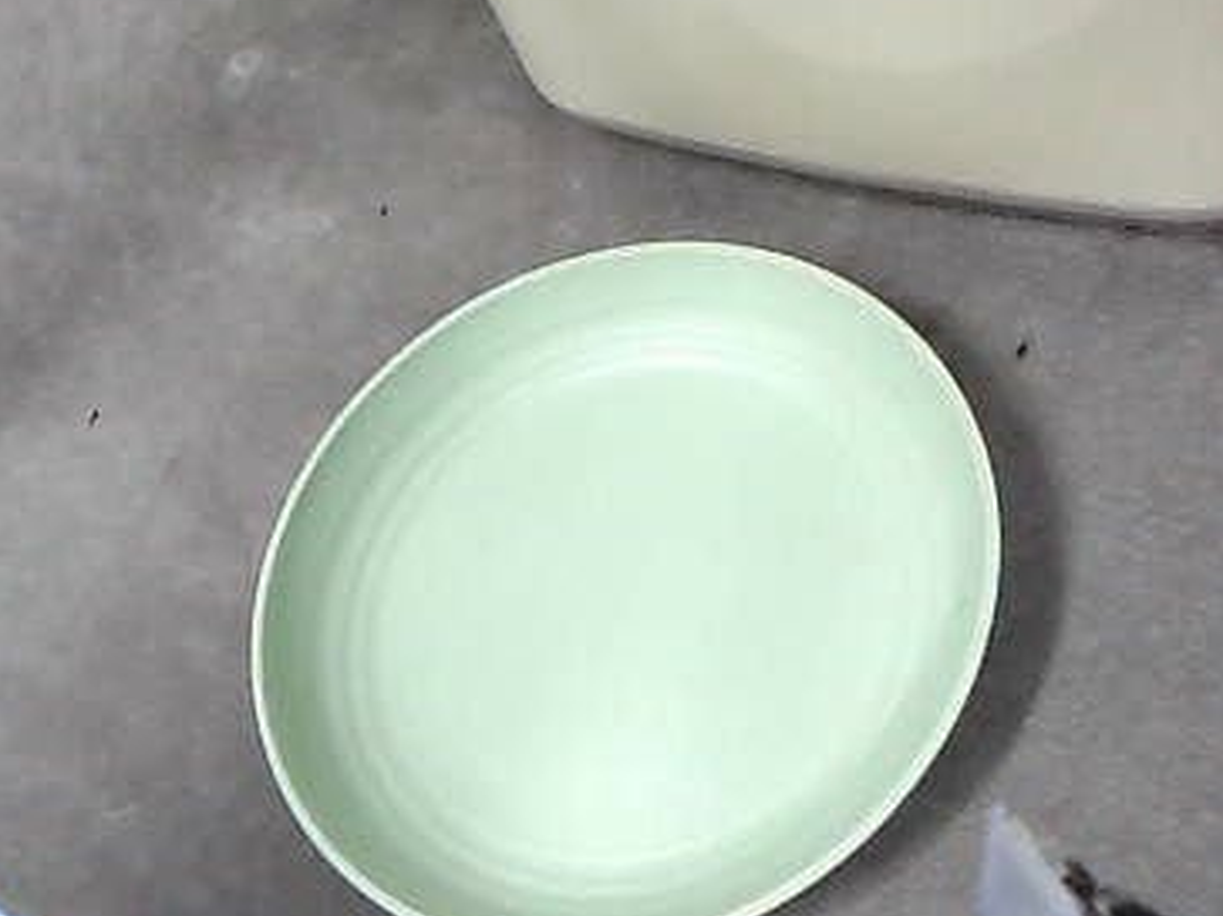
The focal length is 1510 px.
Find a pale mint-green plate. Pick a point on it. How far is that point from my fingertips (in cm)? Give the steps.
Where the fingertips would meet: at (477, 881), depth ≈ 13.4 cm
Pale mint-green plate: at (389, 631), depth ≈ 42.7 cm
Forward = object depth - fingertip depth = 42.7 - 13.4 = 29.3 cm
Right of the fingertips ≈ -2.5 cm
Down from the fingertips ≈ -1.4 cm
Distance = √(forward² + right² + down²) = √(29.3² + (-2.5)² + (-1.4)²) = 29.4 cm
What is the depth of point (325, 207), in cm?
51.8
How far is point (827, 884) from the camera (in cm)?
35.6
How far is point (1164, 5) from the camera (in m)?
0.31
